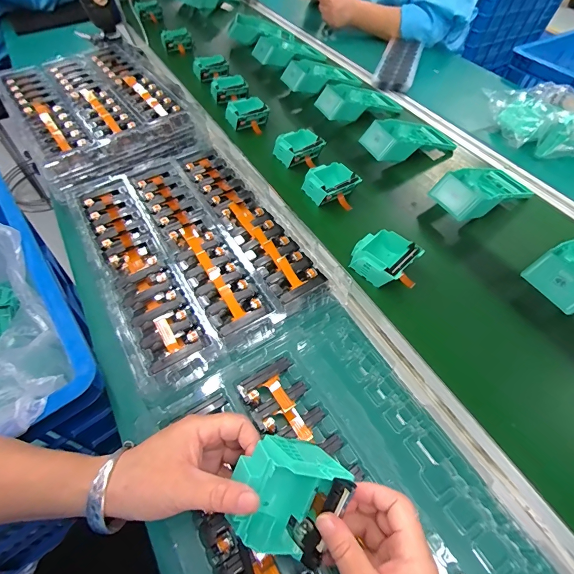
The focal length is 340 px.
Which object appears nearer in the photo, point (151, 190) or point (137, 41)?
point (151, 190)

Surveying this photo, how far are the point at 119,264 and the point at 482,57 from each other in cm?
222.9

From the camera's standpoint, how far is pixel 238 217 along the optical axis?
19.89 inches

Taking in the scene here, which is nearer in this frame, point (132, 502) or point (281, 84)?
point (132, 502)

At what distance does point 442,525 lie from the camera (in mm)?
329

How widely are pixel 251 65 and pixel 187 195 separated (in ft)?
2.219

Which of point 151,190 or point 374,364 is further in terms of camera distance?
point 151,190

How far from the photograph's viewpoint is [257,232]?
0.478 metres

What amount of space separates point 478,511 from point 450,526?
0.030m

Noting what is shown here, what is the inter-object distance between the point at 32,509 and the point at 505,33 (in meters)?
2.523

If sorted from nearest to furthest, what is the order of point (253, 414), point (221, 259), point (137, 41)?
point (253, 414)
point (221, 259)
point (137, 41)

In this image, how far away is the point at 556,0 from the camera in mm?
1859

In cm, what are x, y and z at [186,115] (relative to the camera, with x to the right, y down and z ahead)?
(-17.6, -30.0, 59.9)

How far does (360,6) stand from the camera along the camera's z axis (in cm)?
99.7

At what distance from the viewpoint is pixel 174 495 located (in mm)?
235

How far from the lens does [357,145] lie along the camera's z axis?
0.687 meters

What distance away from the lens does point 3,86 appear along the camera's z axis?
2.167 feet

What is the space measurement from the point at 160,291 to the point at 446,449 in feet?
1.199

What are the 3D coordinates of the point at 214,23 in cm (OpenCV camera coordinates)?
(-24.7, -89.5, 116.4)

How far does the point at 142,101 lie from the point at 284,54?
470 millimetres

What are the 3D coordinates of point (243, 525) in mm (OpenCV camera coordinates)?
(-32, 172, 247)

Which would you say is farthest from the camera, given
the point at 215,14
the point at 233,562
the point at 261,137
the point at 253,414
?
the point at 215,14

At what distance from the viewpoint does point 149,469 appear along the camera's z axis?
0.243 meters
